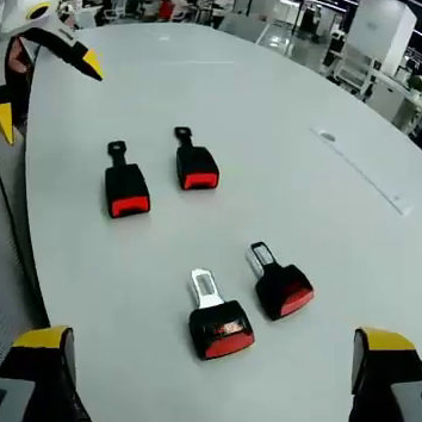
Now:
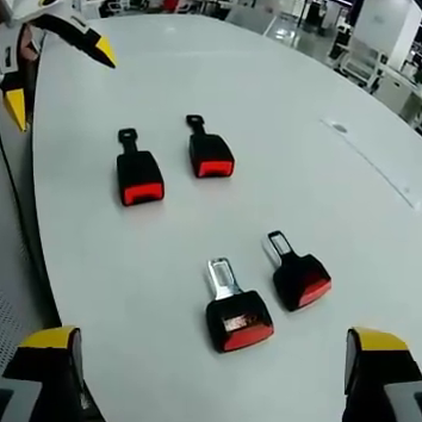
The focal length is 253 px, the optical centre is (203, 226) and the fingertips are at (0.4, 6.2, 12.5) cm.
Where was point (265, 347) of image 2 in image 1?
[247, 355]
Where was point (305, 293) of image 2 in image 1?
[287, 303]
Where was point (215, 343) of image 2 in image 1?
[197, 351]
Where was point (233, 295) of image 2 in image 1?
[215, 304]
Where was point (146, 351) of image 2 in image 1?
[130, 360]
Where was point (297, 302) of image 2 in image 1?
[279, 311]
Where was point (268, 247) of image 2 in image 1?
[251, 257]
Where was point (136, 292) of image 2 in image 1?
[121, 303]
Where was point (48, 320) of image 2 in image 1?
[39, 328]
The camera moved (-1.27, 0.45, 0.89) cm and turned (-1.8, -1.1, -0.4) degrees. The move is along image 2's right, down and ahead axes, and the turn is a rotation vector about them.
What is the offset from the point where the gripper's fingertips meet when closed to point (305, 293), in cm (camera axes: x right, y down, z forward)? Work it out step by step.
In image 1: (287, 303)
Lens distortion: too large to triangulate
Depth: about 24.9 cm
Right of the camera: about 11.0 cm
Down from the camera: about 7.2 cm
Offset = (right, down, depth) - fingertips = (11.0, 7.2, 24.9) - (0.4, 6.2, 12.5) = (10.6, 1.0, 12.4) cm
Between the fingers? no
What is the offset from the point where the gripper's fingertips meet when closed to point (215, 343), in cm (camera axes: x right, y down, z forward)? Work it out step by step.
In image 1: (197, 351)
Lens distortion: significant, but it mostly cancels in the depth
With the camera's turn undone = (197, 351) rotated by (1.8, 1.1, 0.4) degrees = (201, 341)
Disparity in x = 201 - 215 = -14 px
Pixels from centre = 201 - 203 = -2 px
Depth = (focal length * move right - pixels from centre * move ahead) / disparity = (253 * (-1.27) - (-2) * 0.89) / (-14) = (-321.31 - (-1.78)) / (-14) = -319.53 / (-14) = 22.8 cm
Right of the camera: about 1.2 cm
Down from the camera: about 11.4 cm
Offset = (right, down, depth) - fingertips = (1.2, 11.4, 22.8) - (0.4, 6.2, 12.5) = (0.8, 5.2, 10.3) cm
Between the fingers? no
